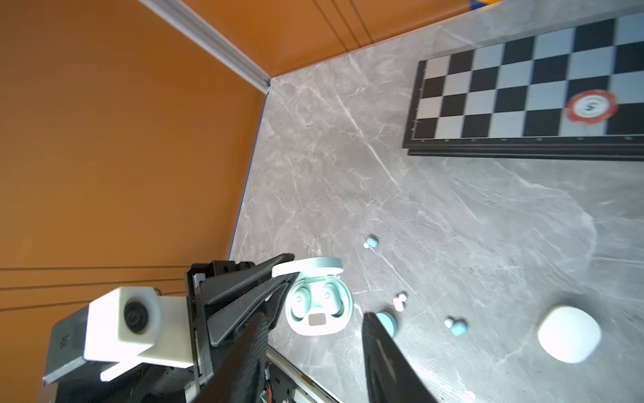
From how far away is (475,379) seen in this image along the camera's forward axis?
312mm

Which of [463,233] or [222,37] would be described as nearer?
[463,233]

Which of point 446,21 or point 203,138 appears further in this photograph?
point 203,138

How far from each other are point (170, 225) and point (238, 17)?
556mm

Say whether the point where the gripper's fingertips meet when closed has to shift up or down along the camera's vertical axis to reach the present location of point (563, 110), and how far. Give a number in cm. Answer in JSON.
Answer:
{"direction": "up", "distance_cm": 15.0}

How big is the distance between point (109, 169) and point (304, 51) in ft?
1.881

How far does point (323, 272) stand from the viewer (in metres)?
0.185

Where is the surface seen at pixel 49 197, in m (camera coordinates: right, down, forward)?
(-0.546, 0.005, 0.463)

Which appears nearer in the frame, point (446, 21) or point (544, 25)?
point (544, 25)

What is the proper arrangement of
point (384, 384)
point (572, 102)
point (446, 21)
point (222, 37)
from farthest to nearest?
point (222, 37)
point (446, 21)
point (572, 102)
point (384, 384)

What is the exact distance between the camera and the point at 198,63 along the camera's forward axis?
65.5 centimetres

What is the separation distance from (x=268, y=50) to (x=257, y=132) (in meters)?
0.253

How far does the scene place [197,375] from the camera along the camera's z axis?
0.174 metres

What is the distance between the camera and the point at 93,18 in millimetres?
490

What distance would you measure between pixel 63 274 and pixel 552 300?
2.848 ft

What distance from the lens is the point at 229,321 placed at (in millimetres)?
175

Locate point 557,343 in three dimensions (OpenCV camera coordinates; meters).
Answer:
(0.279, 0.159, 0.258)

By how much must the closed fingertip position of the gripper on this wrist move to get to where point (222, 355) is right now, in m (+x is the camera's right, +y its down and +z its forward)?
(-0.070, 0.066, 0.080)

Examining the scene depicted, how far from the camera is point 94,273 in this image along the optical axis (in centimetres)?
52.5

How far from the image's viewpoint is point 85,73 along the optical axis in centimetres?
48.8

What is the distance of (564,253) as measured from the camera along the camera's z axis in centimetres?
28.7

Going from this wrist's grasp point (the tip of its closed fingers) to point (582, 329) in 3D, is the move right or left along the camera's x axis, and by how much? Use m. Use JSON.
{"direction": "right", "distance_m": 0.297}

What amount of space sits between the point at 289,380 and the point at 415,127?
1.789 feet

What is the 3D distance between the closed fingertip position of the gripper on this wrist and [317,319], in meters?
0.097

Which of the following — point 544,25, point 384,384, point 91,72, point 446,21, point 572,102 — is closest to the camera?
point 384,384

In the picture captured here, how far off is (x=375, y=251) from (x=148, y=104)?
641 millimetres

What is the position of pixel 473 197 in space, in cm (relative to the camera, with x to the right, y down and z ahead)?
(25.1, 0.4, 35.6)
